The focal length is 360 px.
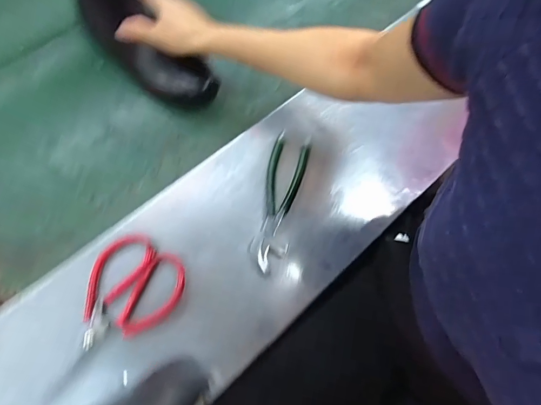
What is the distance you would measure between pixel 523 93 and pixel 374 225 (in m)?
0.327

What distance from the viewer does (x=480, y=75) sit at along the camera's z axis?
0.202 meters

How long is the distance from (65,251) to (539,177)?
0.500m

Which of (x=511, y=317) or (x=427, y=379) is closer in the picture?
(x=511, y=317)

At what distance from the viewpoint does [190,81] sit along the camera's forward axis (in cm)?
52.0

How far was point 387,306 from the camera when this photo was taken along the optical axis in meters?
0.443

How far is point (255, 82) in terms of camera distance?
1.778 ft

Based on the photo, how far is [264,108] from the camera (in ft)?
1.826

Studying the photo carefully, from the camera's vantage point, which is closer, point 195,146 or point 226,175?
point 226,175

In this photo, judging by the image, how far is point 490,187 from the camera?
206 millimetres

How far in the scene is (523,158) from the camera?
19.0 centimetres

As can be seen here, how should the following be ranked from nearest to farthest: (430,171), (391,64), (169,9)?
(391,64)
(169,9)
(430,171)

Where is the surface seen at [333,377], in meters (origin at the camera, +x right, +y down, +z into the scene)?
(0.079, 0.221, 0.451)

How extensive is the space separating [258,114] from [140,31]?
19.7cm

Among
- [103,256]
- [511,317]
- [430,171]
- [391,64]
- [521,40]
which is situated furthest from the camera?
[430,171]

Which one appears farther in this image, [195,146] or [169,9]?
[195,146]

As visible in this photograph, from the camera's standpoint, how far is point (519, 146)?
190 mm

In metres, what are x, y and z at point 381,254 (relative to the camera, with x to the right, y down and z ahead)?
(0.141, 0.066, 0.451)

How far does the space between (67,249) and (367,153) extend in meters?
0.435

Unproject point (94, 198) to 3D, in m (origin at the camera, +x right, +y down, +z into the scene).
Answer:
(-0.236, -0.006, 0.487)

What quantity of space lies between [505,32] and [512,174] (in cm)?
7.7

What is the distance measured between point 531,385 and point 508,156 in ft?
0.446

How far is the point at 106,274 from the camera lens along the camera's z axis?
1.376 feet
